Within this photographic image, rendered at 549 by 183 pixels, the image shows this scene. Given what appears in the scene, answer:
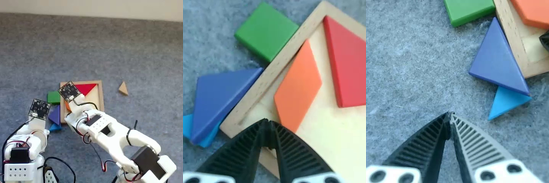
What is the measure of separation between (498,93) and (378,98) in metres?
0.100

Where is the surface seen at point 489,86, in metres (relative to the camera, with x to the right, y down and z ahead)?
(0.025, -0.004, 0.133)

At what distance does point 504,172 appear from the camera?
71mm

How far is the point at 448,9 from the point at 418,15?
0.100 feet

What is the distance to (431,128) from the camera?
0.108m

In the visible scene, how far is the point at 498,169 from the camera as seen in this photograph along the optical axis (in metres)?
0.072

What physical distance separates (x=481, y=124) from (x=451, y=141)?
27 millimetres

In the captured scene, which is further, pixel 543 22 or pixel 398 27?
pixel 398 27

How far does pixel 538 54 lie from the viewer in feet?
0.399

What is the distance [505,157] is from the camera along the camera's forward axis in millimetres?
81

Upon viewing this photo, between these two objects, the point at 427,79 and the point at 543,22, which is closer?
the point at 543,22

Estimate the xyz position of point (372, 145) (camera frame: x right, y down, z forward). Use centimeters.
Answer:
(-7.1, 4.5, 14.5)

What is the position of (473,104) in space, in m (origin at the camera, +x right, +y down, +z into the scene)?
(0.013, 0.010, 0.134)

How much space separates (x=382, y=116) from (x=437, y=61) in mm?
65

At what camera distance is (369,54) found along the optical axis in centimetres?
15.4

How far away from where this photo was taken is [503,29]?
0.128 metres

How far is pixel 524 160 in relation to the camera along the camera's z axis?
0.124m

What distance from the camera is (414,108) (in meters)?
0.142

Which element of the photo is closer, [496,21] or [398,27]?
[496,21]

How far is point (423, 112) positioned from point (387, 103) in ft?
0.107

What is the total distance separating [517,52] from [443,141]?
0.080 m
